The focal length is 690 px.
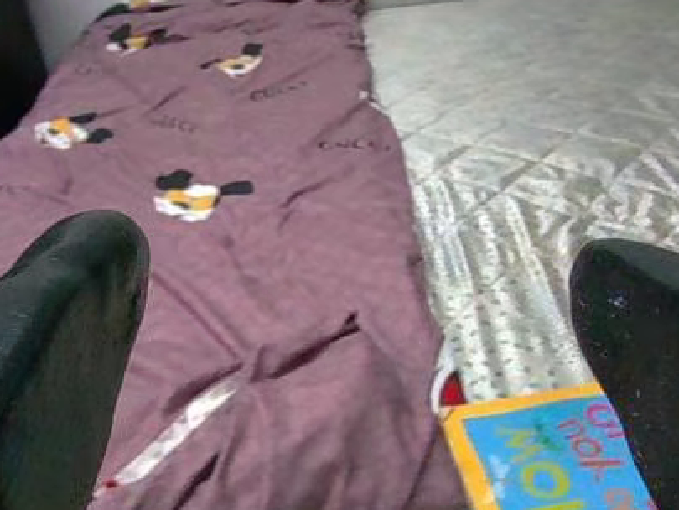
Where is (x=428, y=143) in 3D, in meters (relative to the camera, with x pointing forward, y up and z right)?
(0.930, 0.152, 0.120)

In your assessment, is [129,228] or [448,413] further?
[448,413]

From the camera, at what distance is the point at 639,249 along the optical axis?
9.2 centimetres

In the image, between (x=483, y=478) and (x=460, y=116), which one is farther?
(x=460, y=116)

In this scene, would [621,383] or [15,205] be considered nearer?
[621,383]

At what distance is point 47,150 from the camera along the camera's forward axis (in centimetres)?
100.0

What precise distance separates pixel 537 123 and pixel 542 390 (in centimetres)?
49.1

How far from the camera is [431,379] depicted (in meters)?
0.56

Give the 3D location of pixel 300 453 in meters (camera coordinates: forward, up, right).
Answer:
(0.447, -0.126, -0.025)

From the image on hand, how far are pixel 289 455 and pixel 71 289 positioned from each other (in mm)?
390

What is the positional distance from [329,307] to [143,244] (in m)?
0.53

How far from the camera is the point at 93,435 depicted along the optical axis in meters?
0.09

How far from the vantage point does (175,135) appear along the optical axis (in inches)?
39.17

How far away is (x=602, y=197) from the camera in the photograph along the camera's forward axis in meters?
0.78

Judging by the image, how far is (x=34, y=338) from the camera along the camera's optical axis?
0.07 meters

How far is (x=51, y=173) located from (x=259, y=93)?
0.34 m

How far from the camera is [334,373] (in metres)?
0.49
